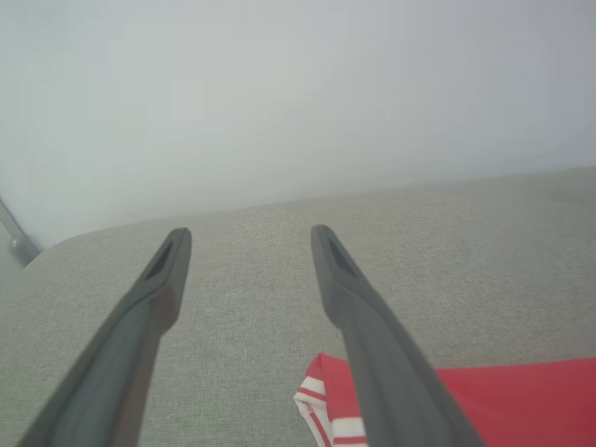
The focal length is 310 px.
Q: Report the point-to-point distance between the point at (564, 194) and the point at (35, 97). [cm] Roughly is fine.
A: Approximately 88 cm
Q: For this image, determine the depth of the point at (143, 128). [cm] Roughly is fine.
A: Approximately 58 cm
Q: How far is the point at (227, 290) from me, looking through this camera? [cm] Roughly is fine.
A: Approximately 31 cm
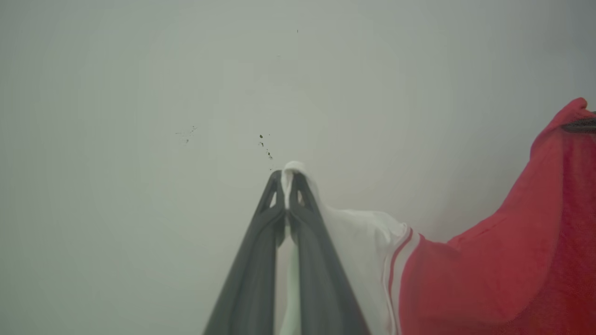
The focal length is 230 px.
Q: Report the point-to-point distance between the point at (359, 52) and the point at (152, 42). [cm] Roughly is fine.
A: Approximately 37 cm
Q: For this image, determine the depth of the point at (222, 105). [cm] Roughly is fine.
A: Approximately 40 cm
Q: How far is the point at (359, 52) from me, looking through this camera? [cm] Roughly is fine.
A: Approximately 43 cm
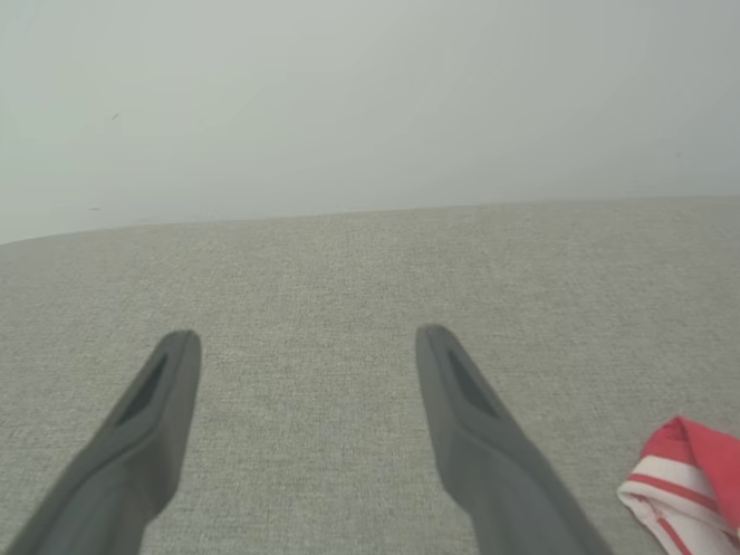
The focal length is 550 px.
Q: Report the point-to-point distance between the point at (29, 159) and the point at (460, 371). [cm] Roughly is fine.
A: Approximately 74 cm
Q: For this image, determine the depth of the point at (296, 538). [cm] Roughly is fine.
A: Approximately 19 cm
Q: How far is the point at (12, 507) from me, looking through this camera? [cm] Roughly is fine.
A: Approximately 21 cm
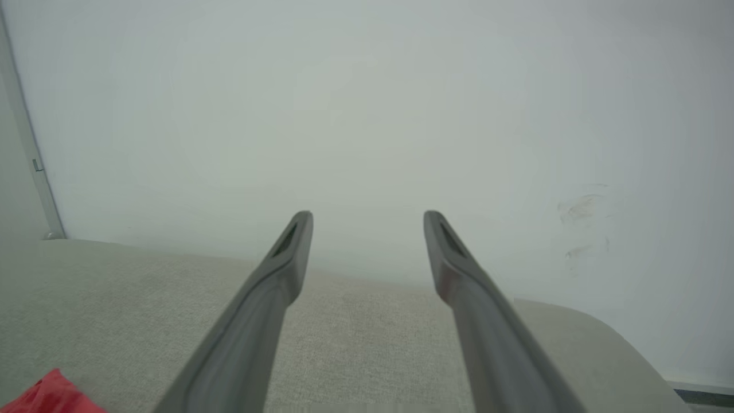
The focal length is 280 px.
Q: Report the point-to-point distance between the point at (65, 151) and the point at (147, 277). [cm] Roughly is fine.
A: Approximately 66 cm
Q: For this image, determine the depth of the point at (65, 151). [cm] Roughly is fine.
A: Approximately 76 cm
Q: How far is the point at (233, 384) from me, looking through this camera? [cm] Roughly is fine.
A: Approximately 6 cm
